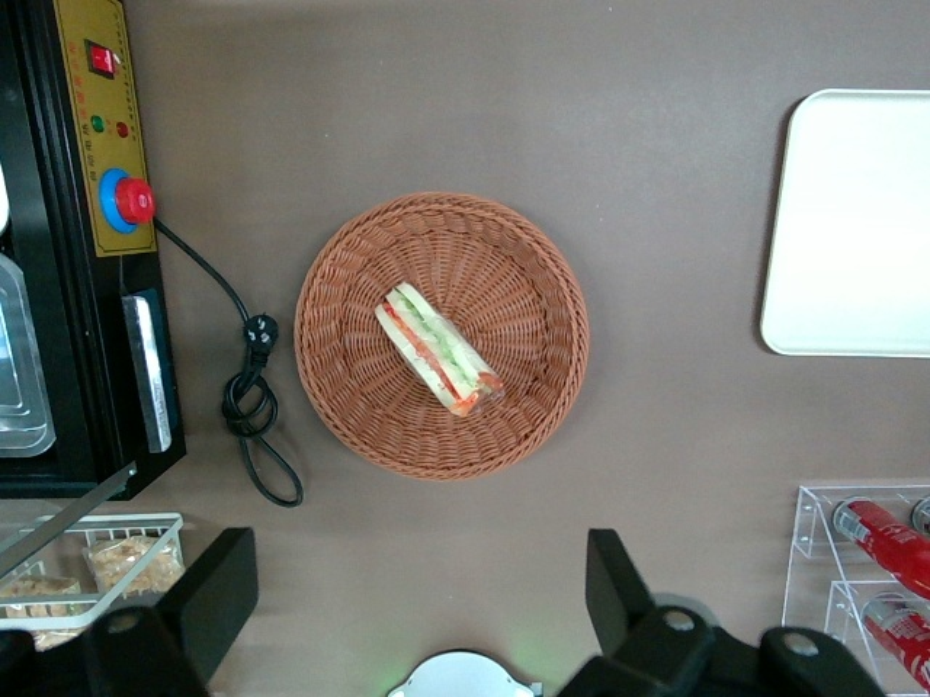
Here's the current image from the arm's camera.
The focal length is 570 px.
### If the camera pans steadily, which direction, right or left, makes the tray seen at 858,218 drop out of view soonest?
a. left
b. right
a

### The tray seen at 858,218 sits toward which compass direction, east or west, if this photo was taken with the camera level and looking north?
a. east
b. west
a

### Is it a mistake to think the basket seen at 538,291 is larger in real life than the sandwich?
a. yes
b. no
b

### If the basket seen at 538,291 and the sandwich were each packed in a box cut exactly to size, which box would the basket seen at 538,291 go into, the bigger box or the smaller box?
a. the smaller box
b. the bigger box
b

